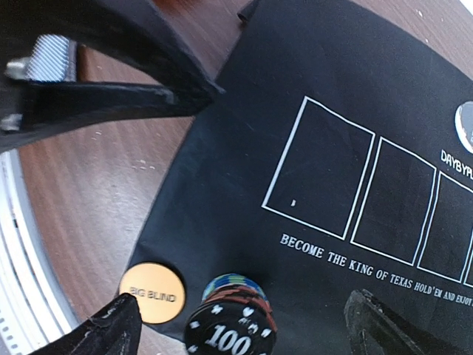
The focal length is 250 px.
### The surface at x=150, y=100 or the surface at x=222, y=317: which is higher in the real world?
the surface at x=150, y=100

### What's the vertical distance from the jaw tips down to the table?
about 8.9cm

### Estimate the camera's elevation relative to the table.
about 18.9cm

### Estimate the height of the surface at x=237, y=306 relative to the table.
about 9.0cm

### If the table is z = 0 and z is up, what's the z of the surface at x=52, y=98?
about 13.7cm

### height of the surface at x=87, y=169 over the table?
about 0.0cm

